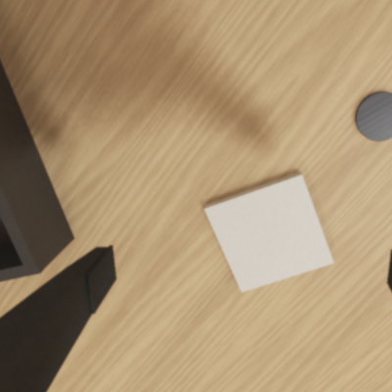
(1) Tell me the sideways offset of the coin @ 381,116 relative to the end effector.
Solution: Right 5.4 centimeters
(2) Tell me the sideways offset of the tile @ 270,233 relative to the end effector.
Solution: Right 0.7 centimeters
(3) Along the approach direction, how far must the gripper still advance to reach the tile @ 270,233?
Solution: 6.3 centimeters
